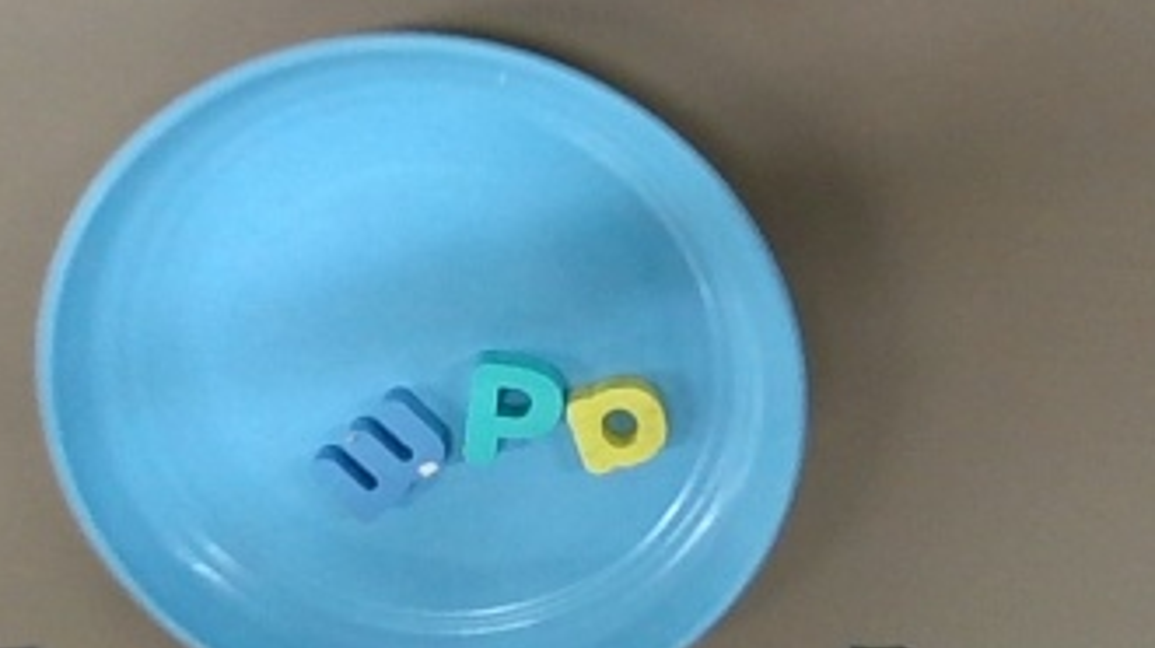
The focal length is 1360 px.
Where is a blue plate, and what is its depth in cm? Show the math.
Pixel: (365, 211)
Endpoints: (40, 381), (803, 381)
Apparent span = 803 - 40 = 763 px
True span: about 19.7 cm
Distance from the camera = focal length * true span / apparent span = 1360 * 19.7 / 763 = 35.1 cm
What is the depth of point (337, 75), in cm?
33.2
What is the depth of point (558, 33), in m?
0.342
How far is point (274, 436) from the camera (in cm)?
37.5
